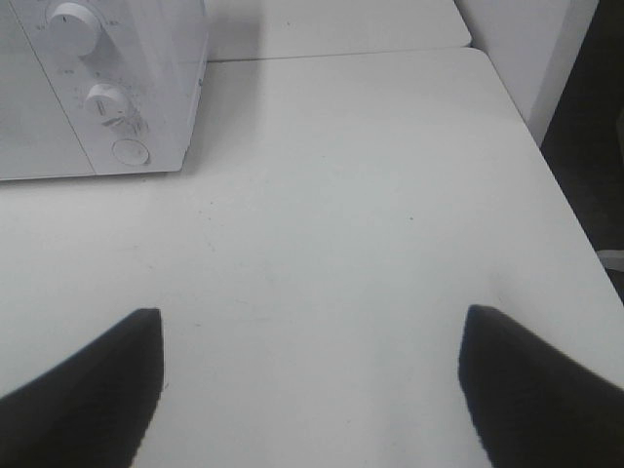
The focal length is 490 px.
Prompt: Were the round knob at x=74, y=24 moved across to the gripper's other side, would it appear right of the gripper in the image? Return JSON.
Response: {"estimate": "yes"}

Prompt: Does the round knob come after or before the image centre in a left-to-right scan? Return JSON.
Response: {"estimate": "before"}

